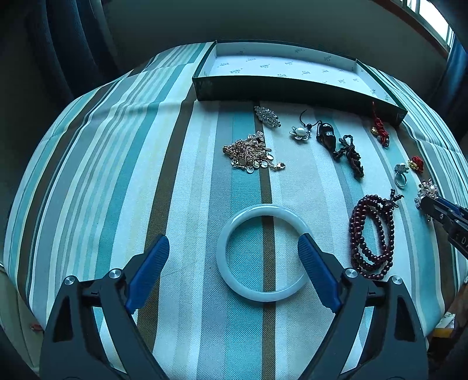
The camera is 5 in above the tabletop.
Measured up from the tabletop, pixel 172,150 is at 0 in.
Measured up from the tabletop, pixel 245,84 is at 1 in.
